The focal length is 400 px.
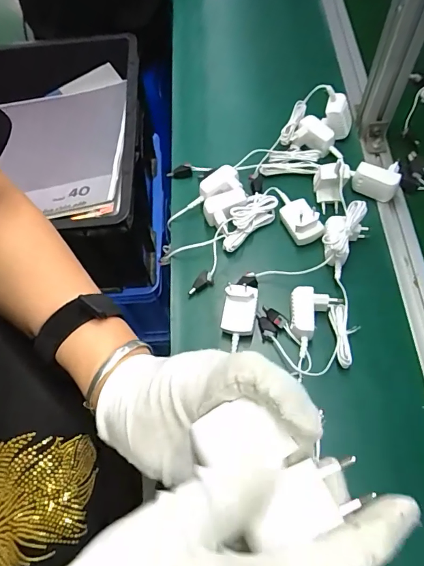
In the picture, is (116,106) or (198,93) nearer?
(116,106)

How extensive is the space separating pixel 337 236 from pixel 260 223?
11.2cm

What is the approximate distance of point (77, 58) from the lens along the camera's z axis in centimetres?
75.8

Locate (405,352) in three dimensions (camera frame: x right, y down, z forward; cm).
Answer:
(23.7, 8.6, 49.4)

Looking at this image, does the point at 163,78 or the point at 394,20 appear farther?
the point at 163,78

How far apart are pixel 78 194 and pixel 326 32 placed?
0.65 metres

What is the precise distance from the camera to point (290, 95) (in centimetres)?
102.7

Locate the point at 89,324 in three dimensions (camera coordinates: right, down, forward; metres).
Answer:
(-0.085, 0.029, 0.279)

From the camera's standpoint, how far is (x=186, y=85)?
1121mm

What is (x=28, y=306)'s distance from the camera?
11.11 inches

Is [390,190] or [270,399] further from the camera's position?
[390,190]

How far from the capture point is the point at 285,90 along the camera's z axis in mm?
1027

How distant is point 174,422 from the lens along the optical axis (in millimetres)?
217

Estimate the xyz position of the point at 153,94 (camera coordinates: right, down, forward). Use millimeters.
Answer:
(-178, -570, 1217)

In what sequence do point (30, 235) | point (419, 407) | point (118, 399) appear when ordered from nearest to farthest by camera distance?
point (118, 399)
point (30, 235)
point (419, 407)

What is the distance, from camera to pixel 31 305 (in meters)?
0.28

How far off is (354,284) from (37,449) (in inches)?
17.53

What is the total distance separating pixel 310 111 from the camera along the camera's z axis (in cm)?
62.8

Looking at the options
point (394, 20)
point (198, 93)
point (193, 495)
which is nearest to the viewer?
point (193, 495)

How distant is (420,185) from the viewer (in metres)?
0.59

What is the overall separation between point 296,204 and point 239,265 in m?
0.12

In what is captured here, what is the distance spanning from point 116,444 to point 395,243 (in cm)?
46.9

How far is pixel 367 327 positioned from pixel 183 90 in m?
0.91
